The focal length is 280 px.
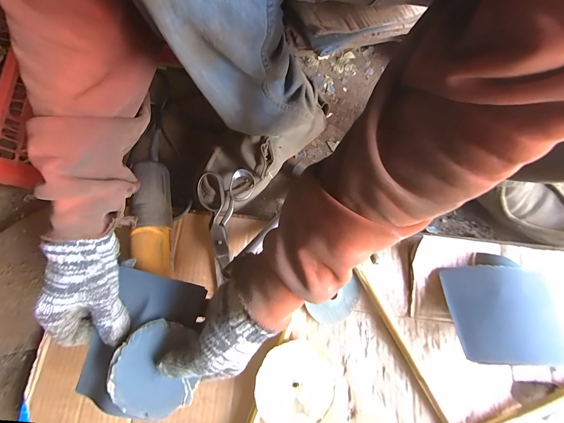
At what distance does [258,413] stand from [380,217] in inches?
12.22

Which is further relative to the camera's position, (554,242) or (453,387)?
(554,242)

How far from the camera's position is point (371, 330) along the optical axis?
1.380ft

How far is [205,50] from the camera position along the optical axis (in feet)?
0.723

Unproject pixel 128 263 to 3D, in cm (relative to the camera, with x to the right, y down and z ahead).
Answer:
(-19.3, 6.5, 34.8)

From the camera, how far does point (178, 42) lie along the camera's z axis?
0.194 meters

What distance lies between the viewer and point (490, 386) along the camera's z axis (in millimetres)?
413

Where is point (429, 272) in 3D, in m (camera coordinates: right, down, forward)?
(0.217, 0.089, 0.439)

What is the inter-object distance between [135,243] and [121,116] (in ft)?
0.566

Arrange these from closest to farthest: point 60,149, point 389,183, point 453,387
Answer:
point 389,183
point 60,149
point 453,387

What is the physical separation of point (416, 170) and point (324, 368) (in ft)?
1.023

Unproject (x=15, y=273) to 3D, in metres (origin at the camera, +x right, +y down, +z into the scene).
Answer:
(-0.408, 0.094, 0.414)

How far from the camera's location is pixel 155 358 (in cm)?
30.9

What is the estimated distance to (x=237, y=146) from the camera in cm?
48.0

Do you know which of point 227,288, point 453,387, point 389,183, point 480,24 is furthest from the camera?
point 453,387

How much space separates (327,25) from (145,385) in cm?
52.2

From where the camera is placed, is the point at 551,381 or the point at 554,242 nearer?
the point at 551,381

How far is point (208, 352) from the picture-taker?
27.8 cm

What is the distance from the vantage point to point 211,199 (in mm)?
444

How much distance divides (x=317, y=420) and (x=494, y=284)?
29.9 cm

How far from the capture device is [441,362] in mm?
412

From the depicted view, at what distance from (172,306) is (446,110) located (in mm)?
333

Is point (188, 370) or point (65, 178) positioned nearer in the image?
point (65, 178)
